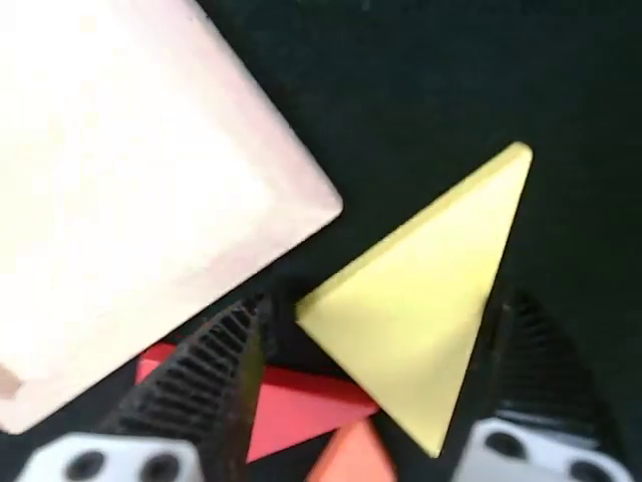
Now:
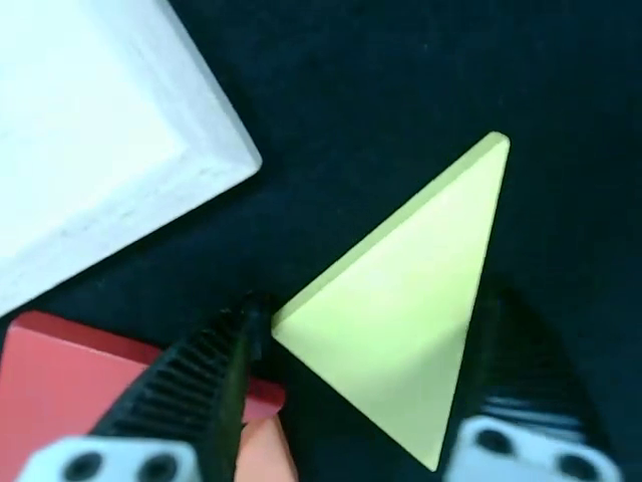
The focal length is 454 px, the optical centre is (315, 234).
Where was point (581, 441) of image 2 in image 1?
on the gripper
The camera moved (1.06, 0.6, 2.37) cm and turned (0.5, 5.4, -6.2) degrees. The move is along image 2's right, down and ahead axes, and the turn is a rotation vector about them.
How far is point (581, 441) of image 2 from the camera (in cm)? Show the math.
Same point in image 1: it moves with the camera, so can't triangulate
Depth by eye ~ 7.5 cm
